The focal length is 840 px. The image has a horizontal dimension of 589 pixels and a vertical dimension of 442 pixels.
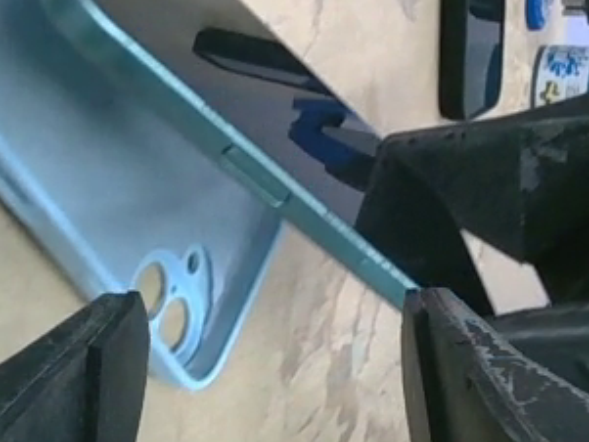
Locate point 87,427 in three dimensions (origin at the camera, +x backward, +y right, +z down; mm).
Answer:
(-114, -27, 27)

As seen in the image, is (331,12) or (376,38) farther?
(376,38)

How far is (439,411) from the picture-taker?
0.408 feet

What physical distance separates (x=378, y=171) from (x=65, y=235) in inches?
3.08

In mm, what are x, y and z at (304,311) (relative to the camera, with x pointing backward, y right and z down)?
(-316, 4, 33)

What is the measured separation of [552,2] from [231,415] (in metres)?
0.422

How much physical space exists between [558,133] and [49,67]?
0.147m

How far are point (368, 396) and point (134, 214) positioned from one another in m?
0.195

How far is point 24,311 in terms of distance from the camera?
7.57 inches

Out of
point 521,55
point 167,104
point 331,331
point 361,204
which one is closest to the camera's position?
point 167,104

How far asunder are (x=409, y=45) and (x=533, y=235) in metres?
0.133

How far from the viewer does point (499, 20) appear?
452 millimetres

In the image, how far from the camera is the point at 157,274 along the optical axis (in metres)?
0.234

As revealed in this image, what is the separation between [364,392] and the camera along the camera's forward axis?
378 millimetres

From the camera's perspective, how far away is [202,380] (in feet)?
0.788

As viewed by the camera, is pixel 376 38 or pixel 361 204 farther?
pixel 376 38

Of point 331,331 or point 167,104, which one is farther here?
point 331,331

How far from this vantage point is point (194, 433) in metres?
0.261

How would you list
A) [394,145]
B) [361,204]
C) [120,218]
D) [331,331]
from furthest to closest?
[331,331] → [394,145] → [120,218] → [361,204]

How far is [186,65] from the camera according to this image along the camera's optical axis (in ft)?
0.514

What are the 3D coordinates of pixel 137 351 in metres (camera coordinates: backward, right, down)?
(-0.146, -0.027, 0.022)

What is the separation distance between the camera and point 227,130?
156 millimetres
